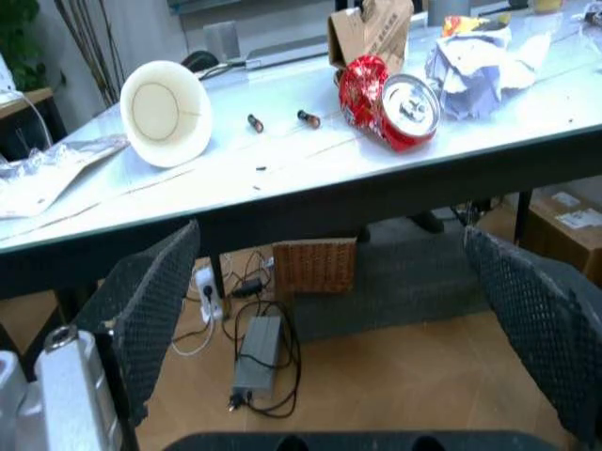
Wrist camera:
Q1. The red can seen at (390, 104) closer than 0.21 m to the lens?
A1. No.

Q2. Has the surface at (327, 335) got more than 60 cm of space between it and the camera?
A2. Yes.

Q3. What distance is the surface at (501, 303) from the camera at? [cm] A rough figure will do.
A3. About 10 cm from the camera.

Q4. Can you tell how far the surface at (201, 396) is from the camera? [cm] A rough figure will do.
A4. Roughly 106 cm.

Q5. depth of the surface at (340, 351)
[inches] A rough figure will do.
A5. Estimated at 44 in.

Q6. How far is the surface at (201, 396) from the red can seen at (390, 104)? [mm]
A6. Around 1045 mm, point to point.

